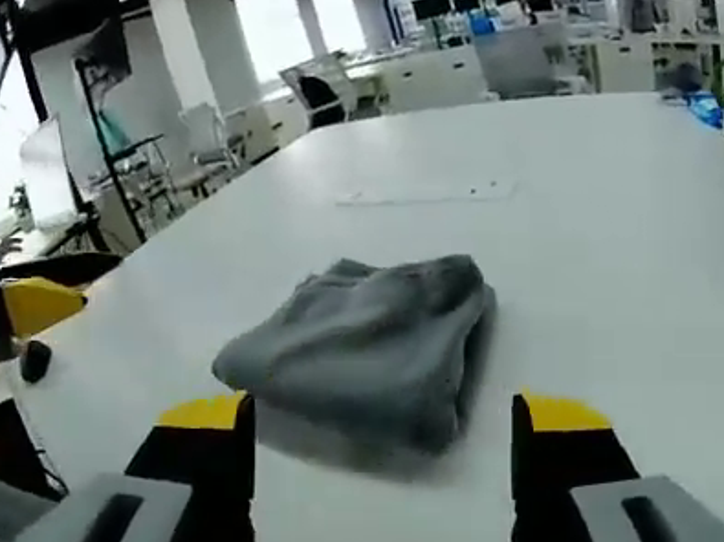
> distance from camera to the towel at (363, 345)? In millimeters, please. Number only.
287
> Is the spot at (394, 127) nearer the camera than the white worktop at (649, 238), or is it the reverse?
white worktop at (649, 238)
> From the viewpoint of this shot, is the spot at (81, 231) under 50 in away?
yes
